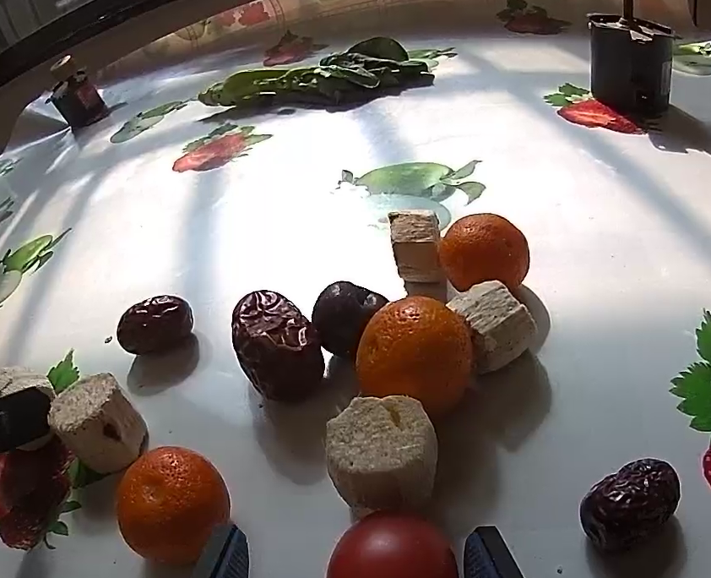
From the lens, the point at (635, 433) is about 12.8 cm away.
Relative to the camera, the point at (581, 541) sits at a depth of 10.9 cm.
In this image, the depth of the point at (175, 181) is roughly 32.8 cm.
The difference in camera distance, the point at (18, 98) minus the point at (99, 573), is 111.4 cm.
